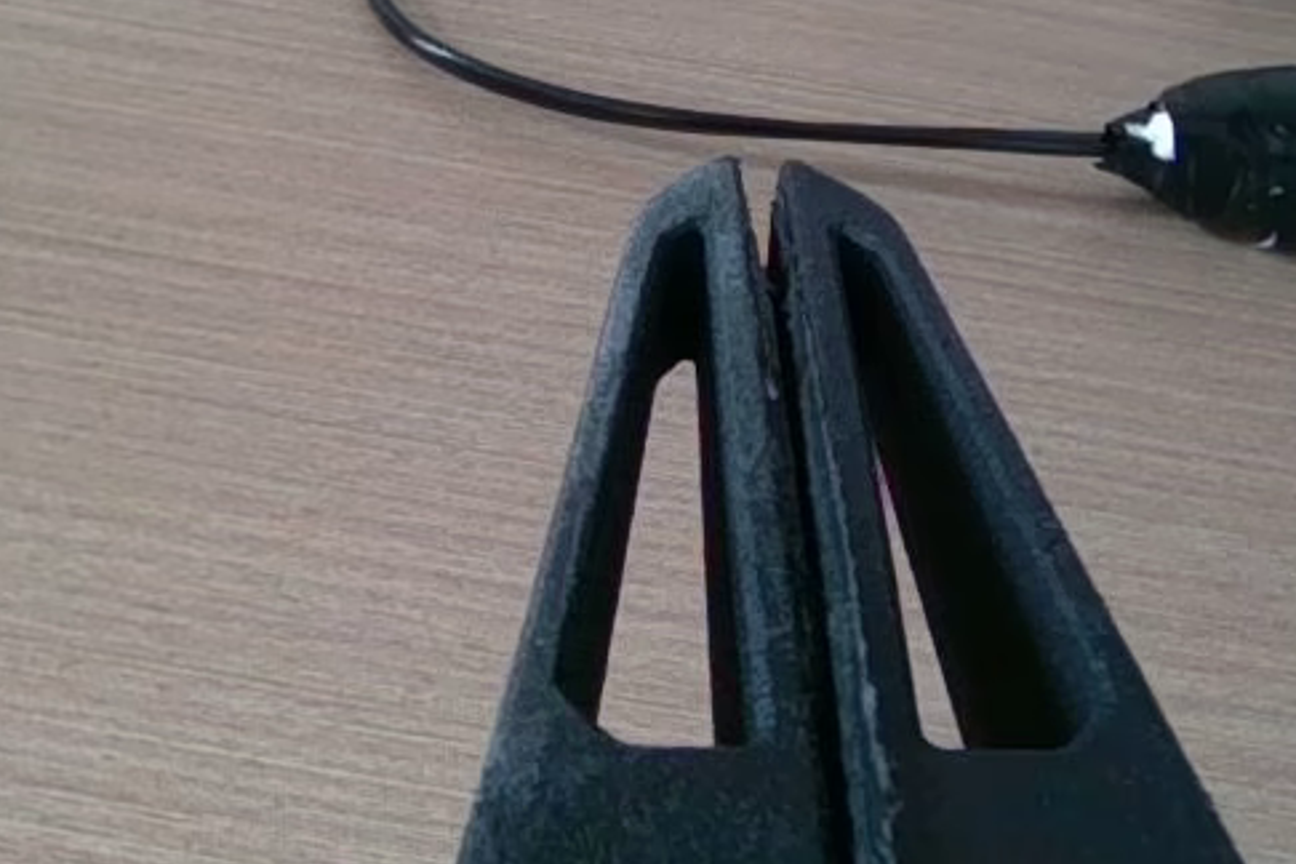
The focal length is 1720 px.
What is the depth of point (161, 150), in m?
0.297
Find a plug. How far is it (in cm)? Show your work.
Position in the image: (1254, 148)
Endpoints: (1268, 68), (1268, 246)
Apparent size = 246 - 68 = 178 px
True size ≈ 3.3 cm
Distance = focal length * true size / apparent size = 1720 * 3.3 / 178 = 31.9 cm
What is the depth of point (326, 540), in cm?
24.0
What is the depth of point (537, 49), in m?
0.336
